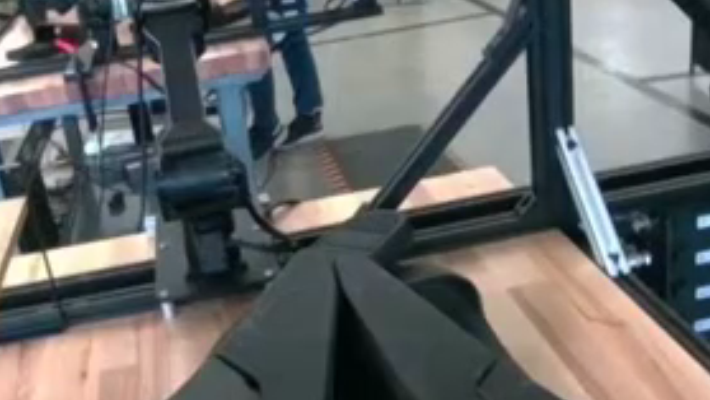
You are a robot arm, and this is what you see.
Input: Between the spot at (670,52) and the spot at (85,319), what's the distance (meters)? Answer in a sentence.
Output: The distance is about 3.69 m.
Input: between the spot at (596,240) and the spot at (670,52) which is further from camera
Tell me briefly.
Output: Probably the spot at (670,52).
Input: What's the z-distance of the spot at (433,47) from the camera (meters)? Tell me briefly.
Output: 4.66 m, roughly.
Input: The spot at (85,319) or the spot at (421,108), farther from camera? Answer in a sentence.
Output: The spot at (421,108) is the farther one.
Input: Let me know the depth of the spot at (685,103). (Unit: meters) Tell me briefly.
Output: Around 3.54 m.
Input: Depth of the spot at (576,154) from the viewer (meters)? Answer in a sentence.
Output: It's roughly 0.85 m from the lens.
